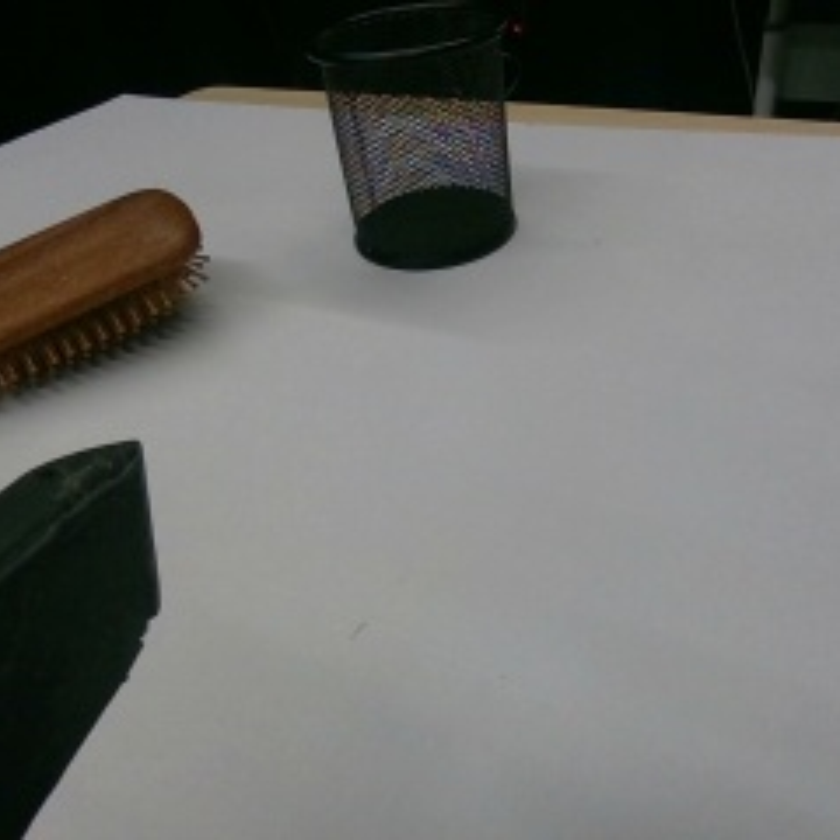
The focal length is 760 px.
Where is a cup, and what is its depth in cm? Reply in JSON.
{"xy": [407, 61], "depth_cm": 30.0}
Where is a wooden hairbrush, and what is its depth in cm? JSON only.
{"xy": [47, 302], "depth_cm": 29.7}
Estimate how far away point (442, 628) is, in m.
0.205
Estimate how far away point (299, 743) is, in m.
0.183
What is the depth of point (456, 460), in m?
0.256
